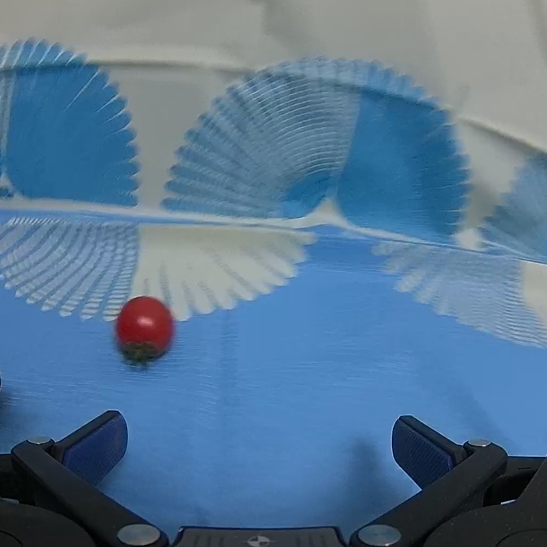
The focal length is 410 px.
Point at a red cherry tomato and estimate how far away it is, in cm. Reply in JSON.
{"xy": [143, 325], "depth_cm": 19.0}
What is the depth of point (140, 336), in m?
0.189
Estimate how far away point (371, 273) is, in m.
0.284
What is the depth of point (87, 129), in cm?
30.0
